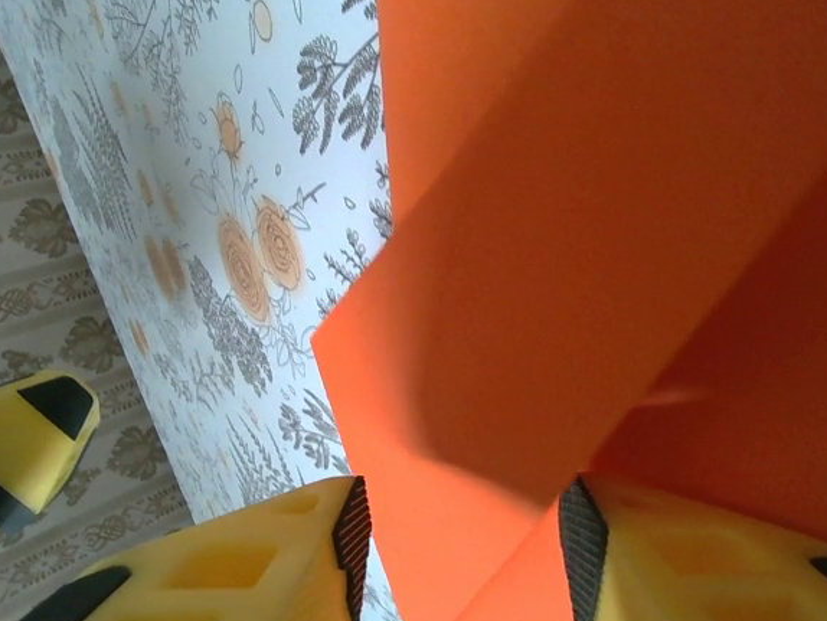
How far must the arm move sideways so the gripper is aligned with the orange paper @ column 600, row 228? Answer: Right 17 millimeters.
